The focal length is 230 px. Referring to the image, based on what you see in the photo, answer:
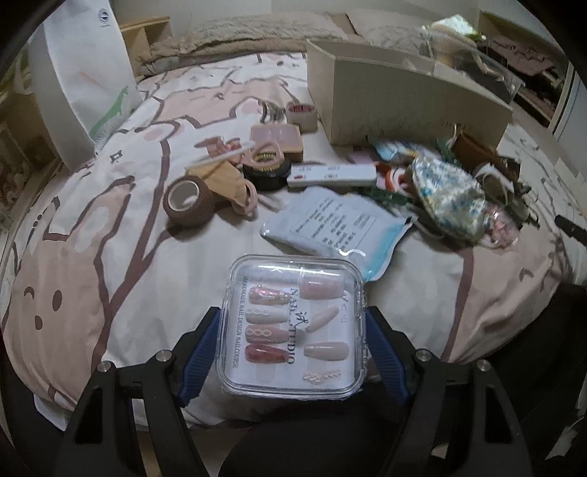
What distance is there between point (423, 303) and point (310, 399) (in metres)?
0.11

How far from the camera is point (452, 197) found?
6.08 inches

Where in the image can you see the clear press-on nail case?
(294, 327)

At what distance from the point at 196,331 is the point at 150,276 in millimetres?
95

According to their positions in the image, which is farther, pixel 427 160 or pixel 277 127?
pixel 277 127

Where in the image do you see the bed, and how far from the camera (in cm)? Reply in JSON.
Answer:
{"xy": [110, 238], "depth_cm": 17.3}

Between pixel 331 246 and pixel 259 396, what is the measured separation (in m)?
0.10

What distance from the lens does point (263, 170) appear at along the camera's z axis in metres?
0.20

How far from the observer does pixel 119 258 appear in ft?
0.53

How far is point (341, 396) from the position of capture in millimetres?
91

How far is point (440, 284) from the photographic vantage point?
0.15 meters

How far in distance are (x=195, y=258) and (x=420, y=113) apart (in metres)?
0.30

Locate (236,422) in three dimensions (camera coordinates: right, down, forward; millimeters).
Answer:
(-39, 124, 125)

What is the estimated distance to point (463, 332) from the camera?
0.13 meters

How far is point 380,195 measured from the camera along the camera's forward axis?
17.7 centimetres

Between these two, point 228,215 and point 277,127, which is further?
point 277,127

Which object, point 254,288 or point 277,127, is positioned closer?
point 254,288

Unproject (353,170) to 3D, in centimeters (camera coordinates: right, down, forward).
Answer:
(6.0, -7.7, 19.8)

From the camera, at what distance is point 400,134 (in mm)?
239
